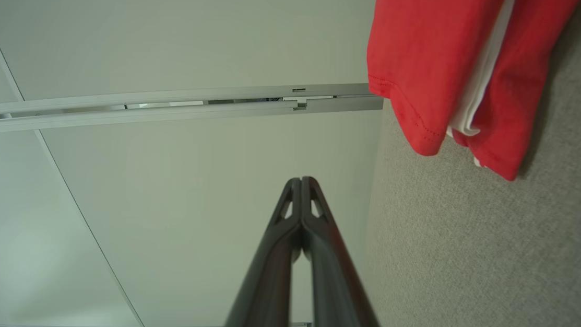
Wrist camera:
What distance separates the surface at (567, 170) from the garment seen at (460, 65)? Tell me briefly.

About 6.9 centimetres apart.

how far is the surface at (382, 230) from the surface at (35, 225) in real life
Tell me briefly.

Roughly 107.7 centimetres.

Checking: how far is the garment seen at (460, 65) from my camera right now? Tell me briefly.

Depth: 11.9 centimetres.

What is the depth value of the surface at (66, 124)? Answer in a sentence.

The depth is 66.4 centimetres.

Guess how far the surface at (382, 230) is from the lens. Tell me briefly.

Maybe 34.4 centimetres.

